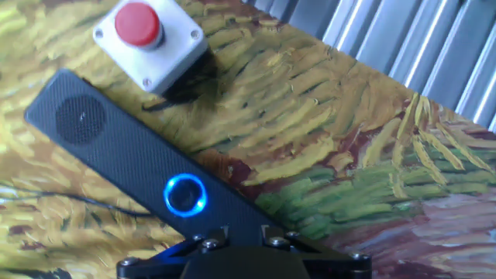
Which sits closer to the camera, the blue-lit knob seen at (184, 193) or the red push button seen at (138, 26), in this frame? Answer in JSON. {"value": "red push button"}
To grasp the blue-lit knob seen at (184, 193), what opening width is needed in centimeters? Answer in JSON. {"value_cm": 3.6}
